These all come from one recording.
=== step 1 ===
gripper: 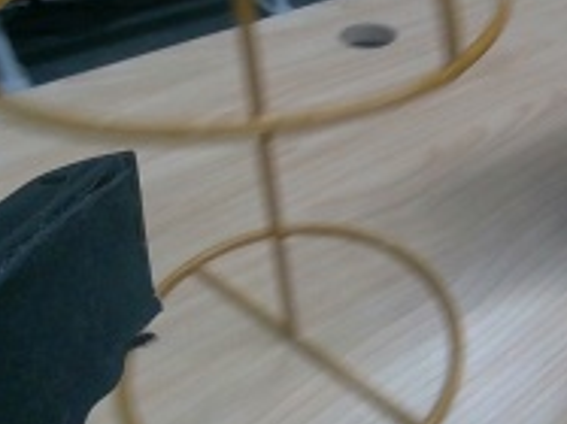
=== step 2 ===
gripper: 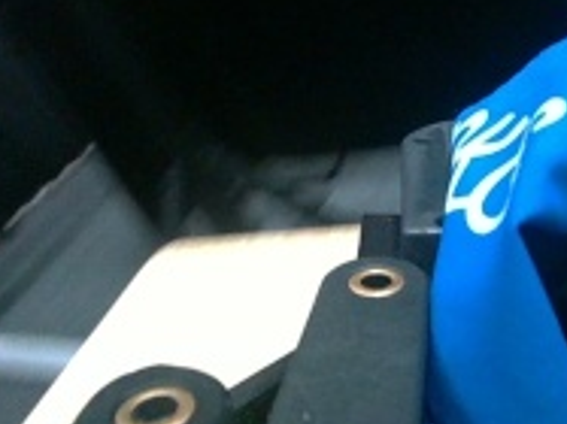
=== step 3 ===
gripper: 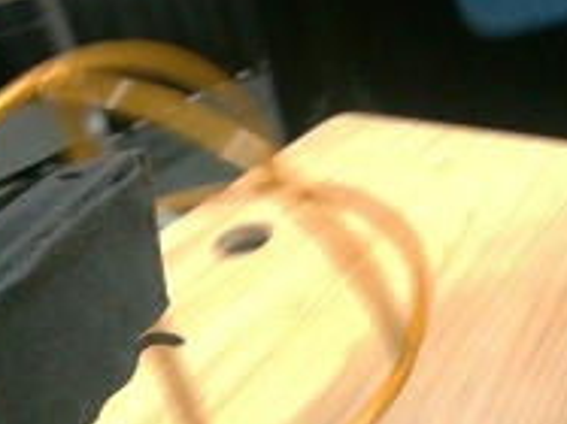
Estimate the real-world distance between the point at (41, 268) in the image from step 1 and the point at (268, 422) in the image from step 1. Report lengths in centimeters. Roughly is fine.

Approximately 24 centimeters.

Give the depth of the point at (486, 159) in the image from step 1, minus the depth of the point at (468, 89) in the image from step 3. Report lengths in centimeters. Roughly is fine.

-107 centimeters.

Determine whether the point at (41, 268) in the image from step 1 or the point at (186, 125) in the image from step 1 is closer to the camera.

The point at (41, 268) in the image from step 1.

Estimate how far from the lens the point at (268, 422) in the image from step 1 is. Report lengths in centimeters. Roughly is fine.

Approximately 30 centimeters.

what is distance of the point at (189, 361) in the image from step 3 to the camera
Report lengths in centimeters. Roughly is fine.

Approximately 47 centimeters.

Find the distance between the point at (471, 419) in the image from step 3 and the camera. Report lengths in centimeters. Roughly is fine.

Approximately 36 centimeters.

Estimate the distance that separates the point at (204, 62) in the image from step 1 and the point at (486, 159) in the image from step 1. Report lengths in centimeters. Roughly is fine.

Approximately 25 centimeters.

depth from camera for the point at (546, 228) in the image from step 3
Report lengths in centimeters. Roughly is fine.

Approximately 50 centimeters.

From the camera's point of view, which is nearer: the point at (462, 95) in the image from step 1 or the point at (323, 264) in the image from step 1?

The point at (323, 264) in the image from step 1.

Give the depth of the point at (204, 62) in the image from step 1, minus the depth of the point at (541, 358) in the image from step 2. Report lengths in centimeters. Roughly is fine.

48 centimeters.

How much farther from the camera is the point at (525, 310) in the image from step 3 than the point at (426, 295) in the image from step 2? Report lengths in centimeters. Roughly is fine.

35 centimeters.

